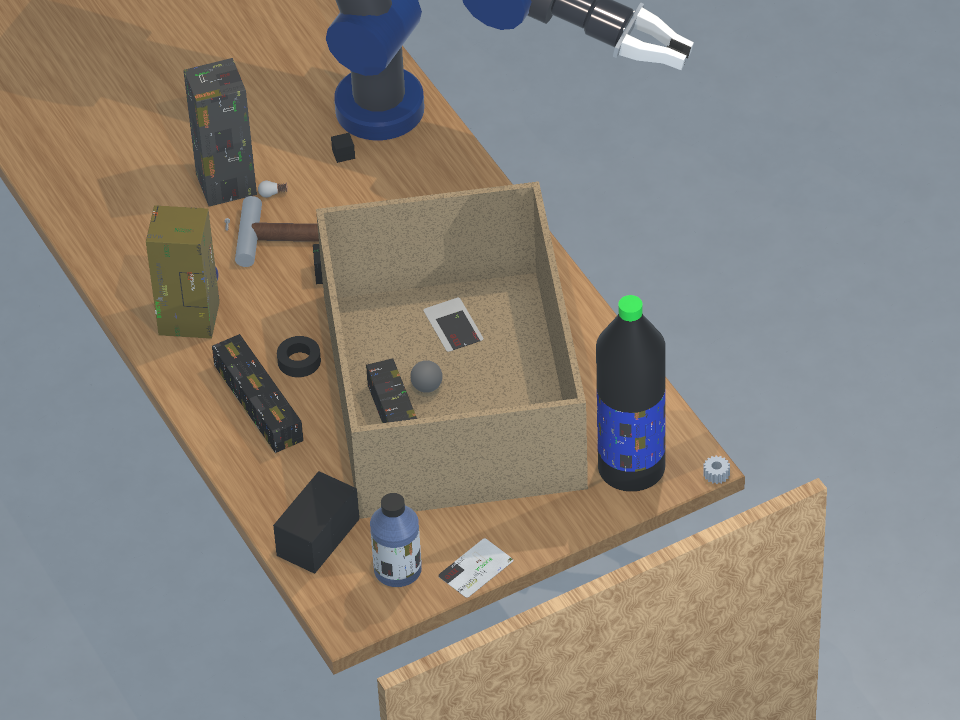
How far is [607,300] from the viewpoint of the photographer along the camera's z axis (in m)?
6.301

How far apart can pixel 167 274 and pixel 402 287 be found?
336 millimetres

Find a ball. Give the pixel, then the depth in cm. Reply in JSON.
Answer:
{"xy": [426, 376], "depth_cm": 525.5}

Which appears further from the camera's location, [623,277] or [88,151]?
[623,277]

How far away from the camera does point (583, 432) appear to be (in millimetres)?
5083

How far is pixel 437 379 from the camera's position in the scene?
17.261 feet

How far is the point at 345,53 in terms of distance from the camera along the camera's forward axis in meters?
5.515

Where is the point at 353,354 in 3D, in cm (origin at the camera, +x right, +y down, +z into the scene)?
(-17.0, -0.7, 533.6)

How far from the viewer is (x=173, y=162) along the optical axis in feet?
18.359

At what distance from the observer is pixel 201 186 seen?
555.4 centimetres

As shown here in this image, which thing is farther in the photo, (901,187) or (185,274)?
(901,187)

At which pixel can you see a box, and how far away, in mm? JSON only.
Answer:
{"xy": [220, 131], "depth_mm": 5437}

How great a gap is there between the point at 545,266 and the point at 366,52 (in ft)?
1.467

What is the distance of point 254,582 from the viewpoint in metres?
5.939

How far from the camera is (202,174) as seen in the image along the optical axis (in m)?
5.511

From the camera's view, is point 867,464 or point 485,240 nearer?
point 485,240

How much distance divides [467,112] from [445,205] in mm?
1309

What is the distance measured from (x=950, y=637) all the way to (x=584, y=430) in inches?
38.70

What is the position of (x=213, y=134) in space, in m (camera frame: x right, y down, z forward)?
(-0.365, -0.308, 5.437)
